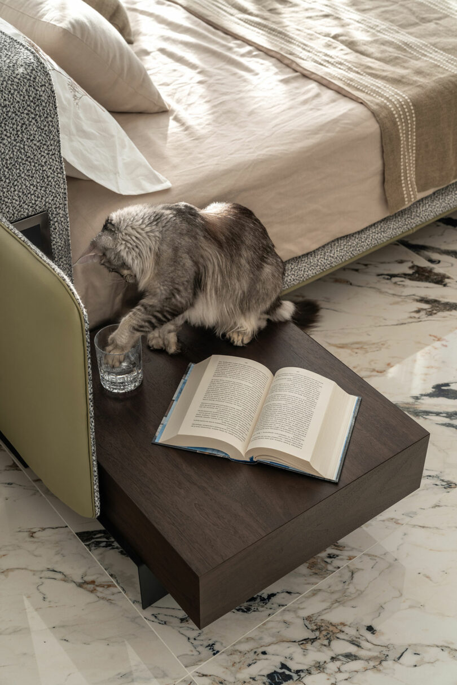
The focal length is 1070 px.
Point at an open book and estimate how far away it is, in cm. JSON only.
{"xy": [262, 416], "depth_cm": 165.6}
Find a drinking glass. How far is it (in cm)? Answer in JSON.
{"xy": [117, 369], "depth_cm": 170.8}
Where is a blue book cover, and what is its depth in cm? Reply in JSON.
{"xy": [249, 459], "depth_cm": 161.7}
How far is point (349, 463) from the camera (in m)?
1.626
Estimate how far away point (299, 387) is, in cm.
170.0
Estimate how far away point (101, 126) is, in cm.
186.8
